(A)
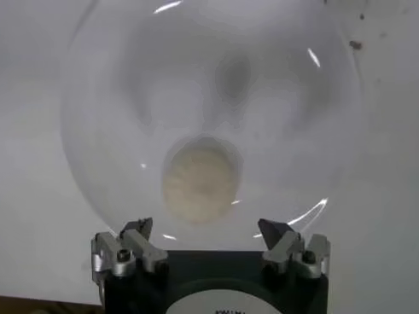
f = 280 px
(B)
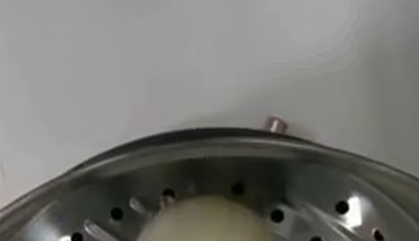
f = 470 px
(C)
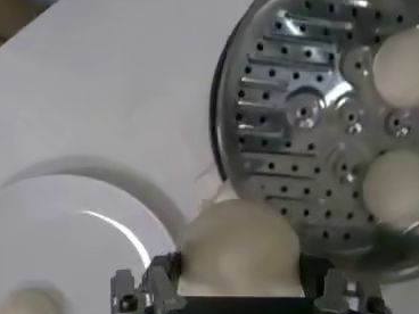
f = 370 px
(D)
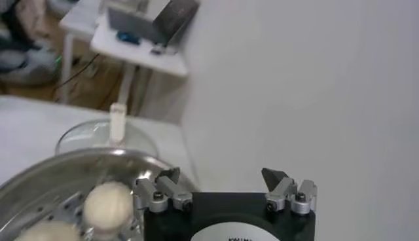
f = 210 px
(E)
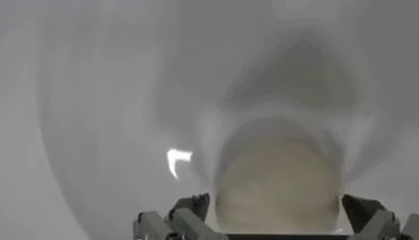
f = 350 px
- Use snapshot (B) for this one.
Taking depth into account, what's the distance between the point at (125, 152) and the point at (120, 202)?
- 7.3 cm
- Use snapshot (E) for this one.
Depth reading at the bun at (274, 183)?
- 23.6 cm
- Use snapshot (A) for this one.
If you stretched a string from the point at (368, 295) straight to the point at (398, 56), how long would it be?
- 29.4 cm
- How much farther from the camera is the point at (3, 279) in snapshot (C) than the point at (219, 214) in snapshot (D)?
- 36.6 cm
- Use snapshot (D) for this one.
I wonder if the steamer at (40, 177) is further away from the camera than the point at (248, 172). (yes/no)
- no
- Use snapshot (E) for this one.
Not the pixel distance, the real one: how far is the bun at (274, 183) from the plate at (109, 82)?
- 12.8 cm
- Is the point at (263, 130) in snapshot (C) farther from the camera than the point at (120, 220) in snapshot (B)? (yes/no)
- yes
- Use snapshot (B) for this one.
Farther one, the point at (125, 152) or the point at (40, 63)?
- the point at (40, 63)
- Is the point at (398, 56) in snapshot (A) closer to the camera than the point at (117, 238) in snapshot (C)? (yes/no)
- yes
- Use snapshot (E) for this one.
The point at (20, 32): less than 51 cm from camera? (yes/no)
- yes
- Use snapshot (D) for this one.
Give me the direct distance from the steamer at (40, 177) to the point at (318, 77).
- 47.3 cm
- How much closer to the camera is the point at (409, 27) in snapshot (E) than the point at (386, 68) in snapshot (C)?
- 13.8 cm
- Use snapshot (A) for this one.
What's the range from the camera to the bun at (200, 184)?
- 31.2 cm
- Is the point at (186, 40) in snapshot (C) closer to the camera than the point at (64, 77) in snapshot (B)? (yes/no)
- no
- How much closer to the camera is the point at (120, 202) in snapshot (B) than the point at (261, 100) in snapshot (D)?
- 24.7 cm
